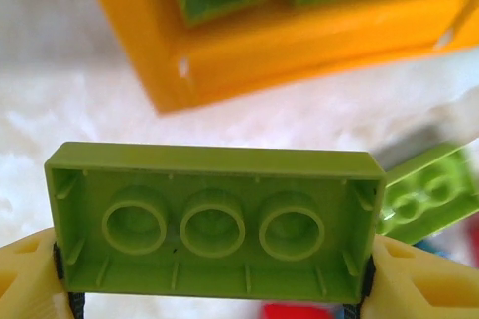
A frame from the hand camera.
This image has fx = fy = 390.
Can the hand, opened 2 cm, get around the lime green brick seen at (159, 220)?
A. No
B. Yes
A
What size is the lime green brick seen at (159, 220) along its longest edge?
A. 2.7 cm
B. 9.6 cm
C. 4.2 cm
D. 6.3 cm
D
